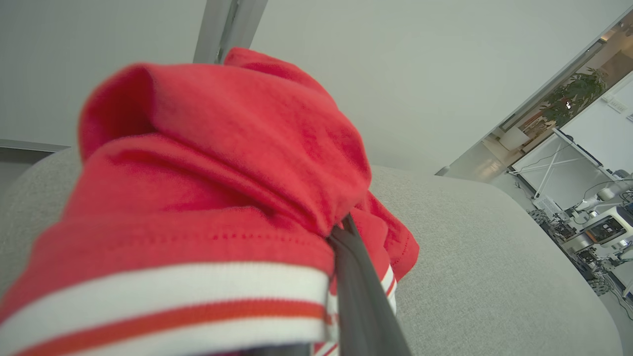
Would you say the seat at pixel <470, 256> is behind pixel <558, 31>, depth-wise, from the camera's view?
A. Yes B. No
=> B
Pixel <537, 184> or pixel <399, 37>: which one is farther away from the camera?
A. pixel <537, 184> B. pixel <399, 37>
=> A
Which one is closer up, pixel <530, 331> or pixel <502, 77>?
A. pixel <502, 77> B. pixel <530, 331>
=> B
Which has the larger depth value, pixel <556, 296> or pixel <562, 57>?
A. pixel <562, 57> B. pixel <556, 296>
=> A
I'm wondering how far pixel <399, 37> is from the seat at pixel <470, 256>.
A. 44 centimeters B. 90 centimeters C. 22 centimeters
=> A
